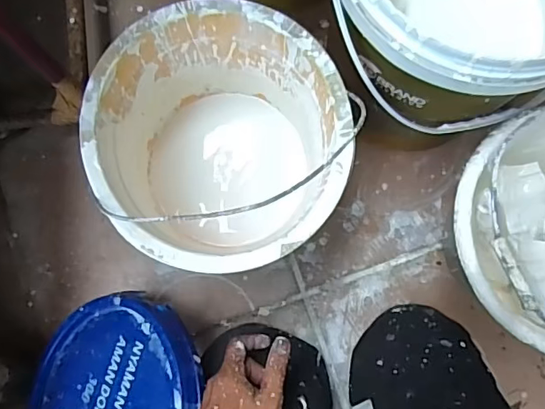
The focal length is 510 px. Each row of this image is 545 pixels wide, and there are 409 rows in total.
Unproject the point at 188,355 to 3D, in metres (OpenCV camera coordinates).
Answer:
(-0.100, 0.178, 0.597)

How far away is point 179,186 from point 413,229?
14.30 inches

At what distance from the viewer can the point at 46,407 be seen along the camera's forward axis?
70.7cm

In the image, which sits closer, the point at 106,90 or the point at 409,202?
the point at 106,90

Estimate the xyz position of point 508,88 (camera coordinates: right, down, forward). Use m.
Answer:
(0.223, -0.110, 0.485)

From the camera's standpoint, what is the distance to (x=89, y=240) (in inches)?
31.04

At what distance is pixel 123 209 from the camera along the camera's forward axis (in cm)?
53.4

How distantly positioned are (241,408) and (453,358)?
26.2 centimetres

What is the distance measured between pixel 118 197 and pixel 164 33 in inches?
7.71

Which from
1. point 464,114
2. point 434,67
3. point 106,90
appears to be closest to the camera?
point 434,67

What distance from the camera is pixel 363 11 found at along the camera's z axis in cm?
48.6

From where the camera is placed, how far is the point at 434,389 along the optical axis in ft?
1.86

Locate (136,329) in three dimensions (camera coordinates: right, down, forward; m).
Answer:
(-0.177, 0.162, 0.653)

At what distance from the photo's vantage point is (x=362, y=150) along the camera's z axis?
806 mm

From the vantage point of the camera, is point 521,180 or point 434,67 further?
point 521,180

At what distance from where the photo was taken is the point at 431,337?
0.63 m

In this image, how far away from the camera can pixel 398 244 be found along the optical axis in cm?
78.2

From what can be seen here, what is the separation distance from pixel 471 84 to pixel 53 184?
0.63m

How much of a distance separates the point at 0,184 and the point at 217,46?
0.42m

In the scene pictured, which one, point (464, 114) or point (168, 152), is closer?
point (464, 114)

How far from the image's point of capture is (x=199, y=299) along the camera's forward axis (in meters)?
0.77

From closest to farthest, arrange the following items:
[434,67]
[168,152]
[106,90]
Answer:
[434,67]
[106,90]
[168,152]

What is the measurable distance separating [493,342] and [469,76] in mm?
450
